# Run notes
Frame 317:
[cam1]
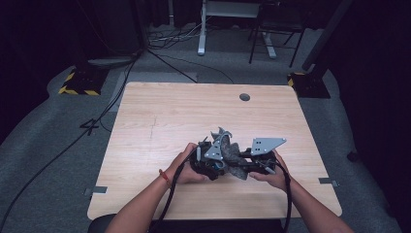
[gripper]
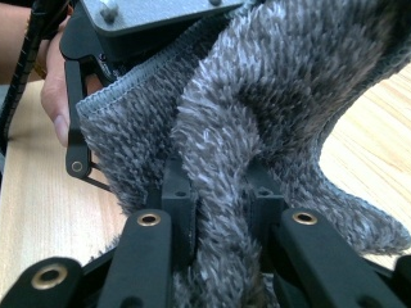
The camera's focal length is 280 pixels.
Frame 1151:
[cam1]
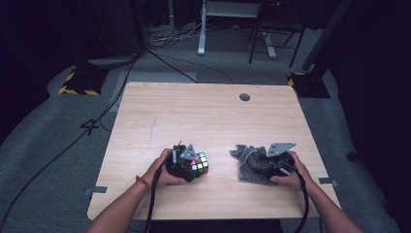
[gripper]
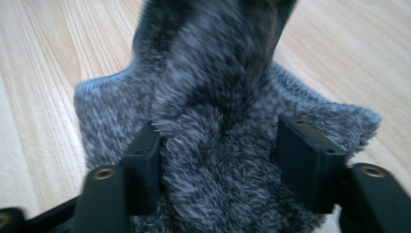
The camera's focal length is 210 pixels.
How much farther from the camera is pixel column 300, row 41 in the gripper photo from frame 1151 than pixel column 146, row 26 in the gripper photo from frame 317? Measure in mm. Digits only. 67
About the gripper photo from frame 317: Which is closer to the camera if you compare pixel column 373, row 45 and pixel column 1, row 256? pixel column 373, row 45
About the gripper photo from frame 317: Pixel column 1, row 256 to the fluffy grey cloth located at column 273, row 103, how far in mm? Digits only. 223
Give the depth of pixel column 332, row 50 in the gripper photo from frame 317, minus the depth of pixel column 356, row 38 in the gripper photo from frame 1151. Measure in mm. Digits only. -77
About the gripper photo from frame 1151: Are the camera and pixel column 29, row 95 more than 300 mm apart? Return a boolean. false
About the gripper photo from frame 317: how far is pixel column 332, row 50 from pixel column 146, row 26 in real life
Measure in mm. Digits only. 56
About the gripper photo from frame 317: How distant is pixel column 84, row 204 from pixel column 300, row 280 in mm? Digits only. 208
